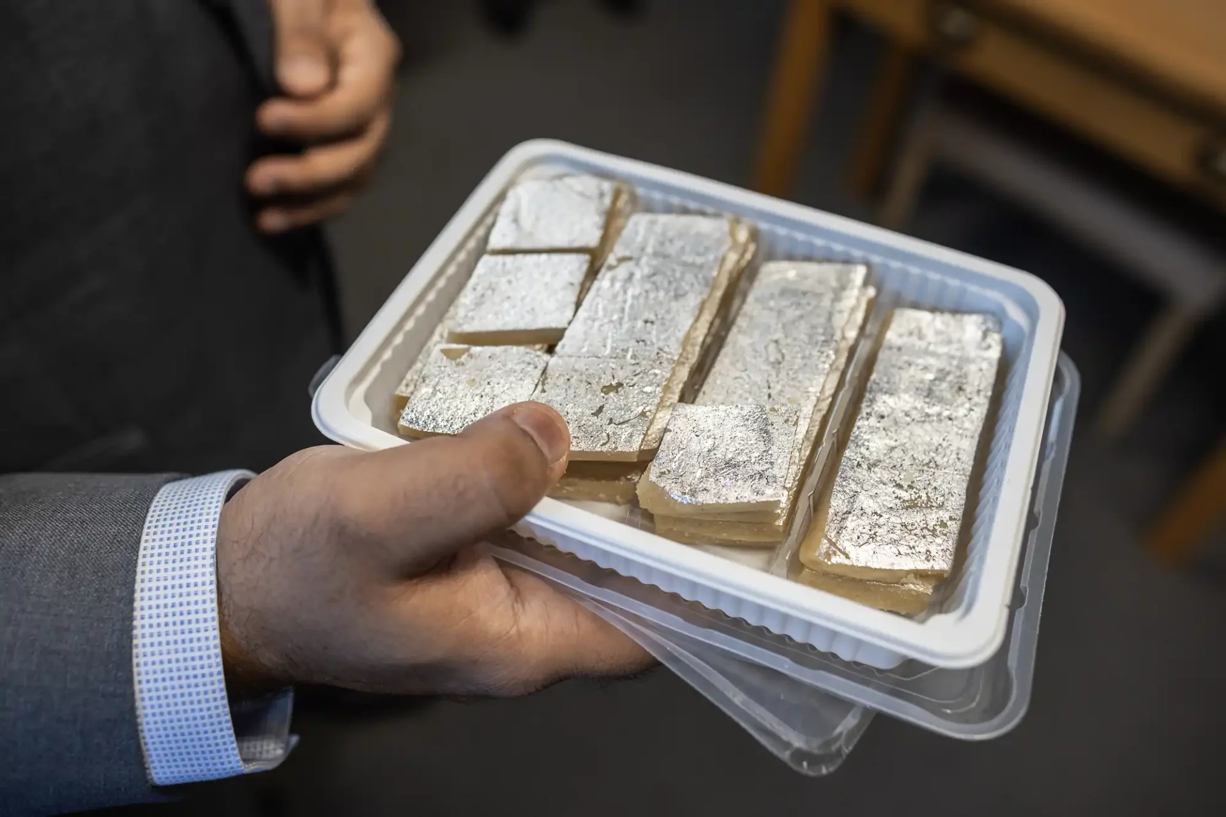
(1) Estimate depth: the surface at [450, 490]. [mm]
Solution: 248 millimeters.
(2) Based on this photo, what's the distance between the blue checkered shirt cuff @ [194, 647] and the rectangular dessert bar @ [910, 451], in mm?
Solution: 190 millimeters.
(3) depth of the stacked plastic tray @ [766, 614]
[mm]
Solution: 275 millimeters.
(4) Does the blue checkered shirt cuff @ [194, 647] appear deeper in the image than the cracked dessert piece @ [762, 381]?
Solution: No.
